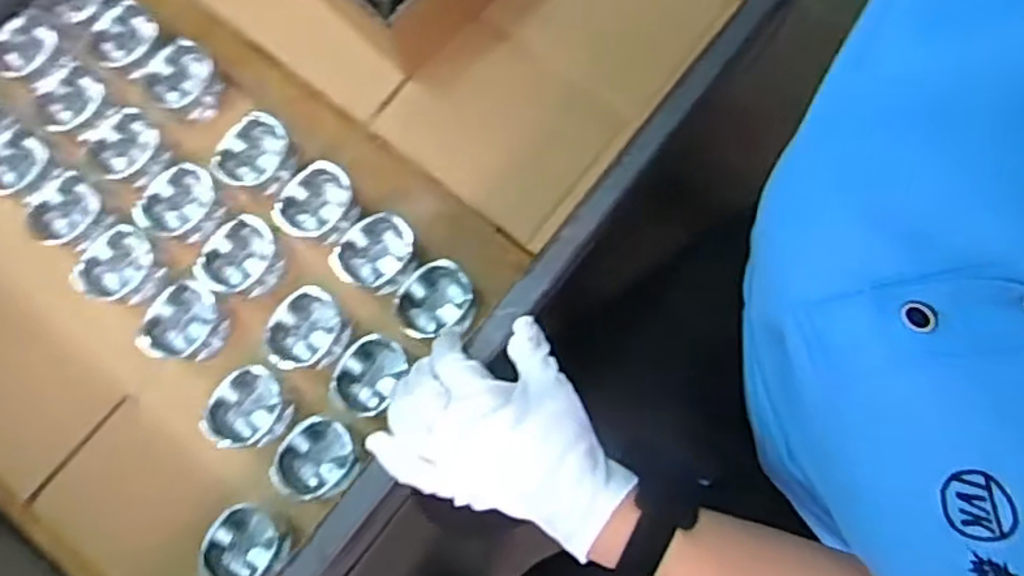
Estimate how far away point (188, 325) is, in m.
0.690
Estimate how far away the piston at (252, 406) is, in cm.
71.7
